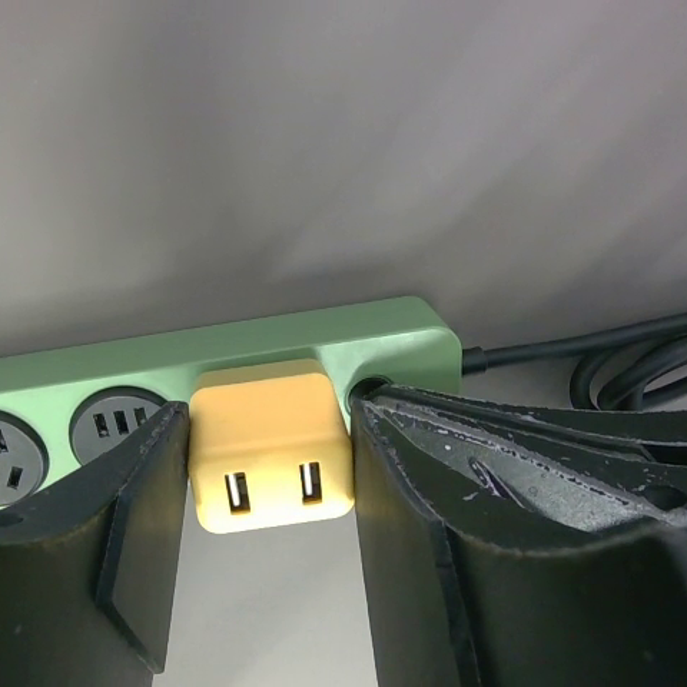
[INFO] closer one (the small yellow cube, the strip): small yellow cube
[INFO] width across the small yellow cube (cm): 3.9
[INFO] the strip near (x=15, y=394) distance from the small yellow cube near (x=271, y=465) (cm): 9.0
